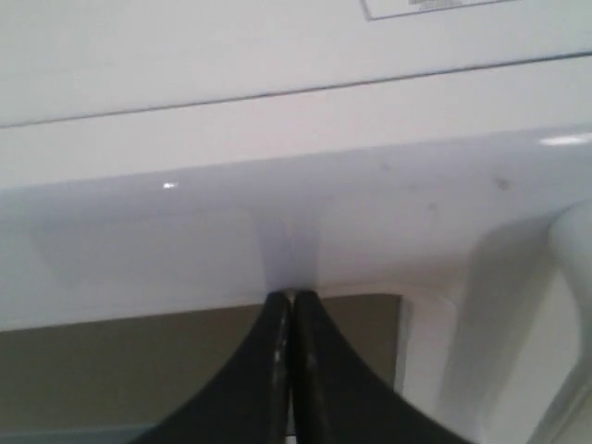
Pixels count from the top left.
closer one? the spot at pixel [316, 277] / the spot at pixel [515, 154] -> the spot at pixel [515, 154]
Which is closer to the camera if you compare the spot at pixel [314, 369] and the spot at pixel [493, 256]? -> the spot at pixel [314, 369]
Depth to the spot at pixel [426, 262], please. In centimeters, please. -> 11.3 centimetres
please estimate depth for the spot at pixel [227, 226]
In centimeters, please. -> 10.3 centimetres
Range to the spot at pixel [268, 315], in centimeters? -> 10.0 centimetres
